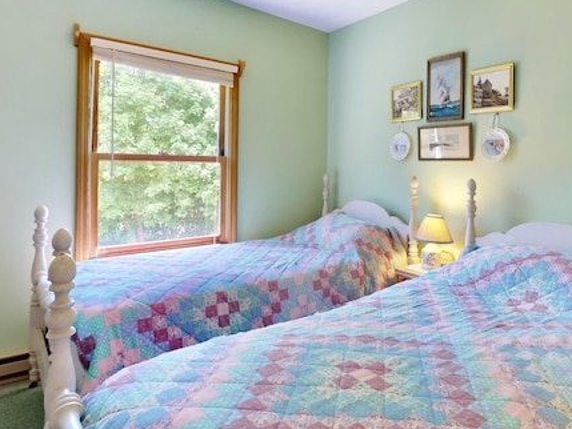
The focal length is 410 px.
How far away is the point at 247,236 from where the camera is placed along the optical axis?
141 inches

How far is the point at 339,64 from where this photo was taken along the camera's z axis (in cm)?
386

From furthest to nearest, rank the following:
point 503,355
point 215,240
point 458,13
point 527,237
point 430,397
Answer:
point 215,240 > point 458,13 > point 527,237 > point 503,355 > point 430,397

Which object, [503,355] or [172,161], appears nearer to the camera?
[503,355]

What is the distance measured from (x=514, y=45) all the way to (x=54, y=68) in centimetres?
289

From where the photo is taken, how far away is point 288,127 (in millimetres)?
3751

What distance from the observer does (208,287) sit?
211cm

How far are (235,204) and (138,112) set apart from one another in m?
1.00

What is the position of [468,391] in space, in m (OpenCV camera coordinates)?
(0.47, 0.46, 1.03)

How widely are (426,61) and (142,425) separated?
9.79ft

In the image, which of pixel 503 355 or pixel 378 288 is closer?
pixel 503 355

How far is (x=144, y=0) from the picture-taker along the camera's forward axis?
303cm

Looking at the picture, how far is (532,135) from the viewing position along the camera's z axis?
2.39 metres

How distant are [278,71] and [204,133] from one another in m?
0.91

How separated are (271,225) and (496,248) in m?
2.04

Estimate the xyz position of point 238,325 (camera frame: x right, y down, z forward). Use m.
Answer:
(-0.24, 0.57, 2.09)

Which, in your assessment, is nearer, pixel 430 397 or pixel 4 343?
pixel 430 397

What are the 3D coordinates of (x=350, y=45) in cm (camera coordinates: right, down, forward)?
(59, -153, 375)

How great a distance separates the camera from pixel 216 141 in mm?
3418

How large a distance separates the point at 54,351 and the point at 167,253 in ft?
5.84

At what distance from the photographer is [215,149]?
341cm

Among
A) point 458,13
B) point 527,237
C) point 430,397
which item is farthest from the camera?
point 458,13

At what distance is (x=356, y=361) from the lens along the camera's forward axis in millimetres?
1213
